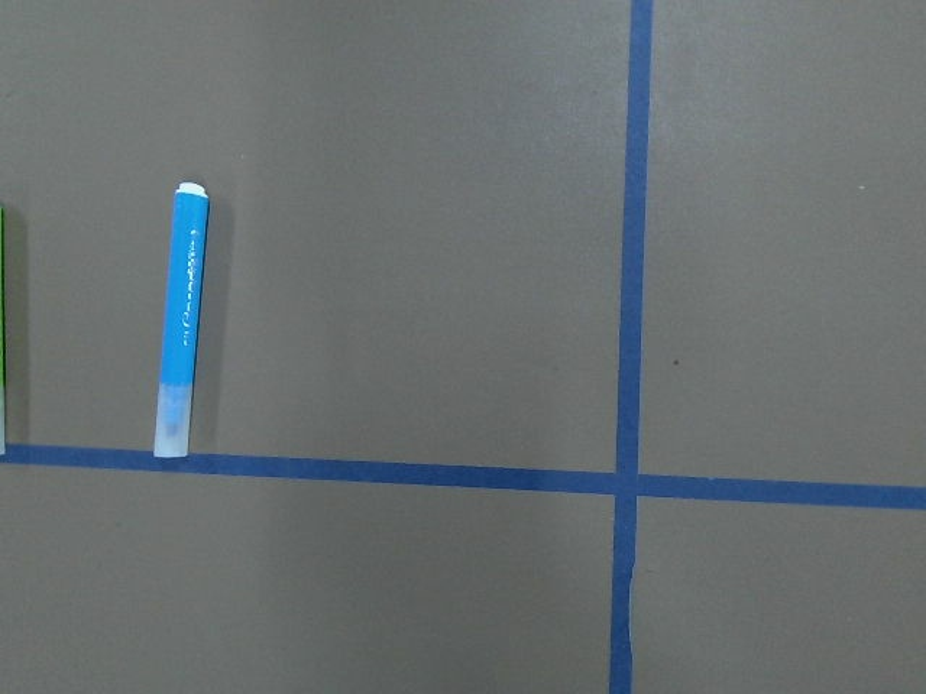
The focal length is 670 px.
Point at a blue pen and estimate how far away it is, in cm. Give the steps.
Position in the image: (191, 201)
Edges: (169, 455), (193, 183)
Size in the image = √((193 - 169)² + (455 - 183)²) = 273 px
Real size ≈ 13.3 cm
Depth = focal length · real size / size in the image = 670 · 13.3 / 273 = 32.6 cm
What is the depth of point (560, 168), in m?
0.32
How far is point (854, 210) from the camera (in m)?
0.30
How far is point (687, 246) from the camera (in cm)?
31.1
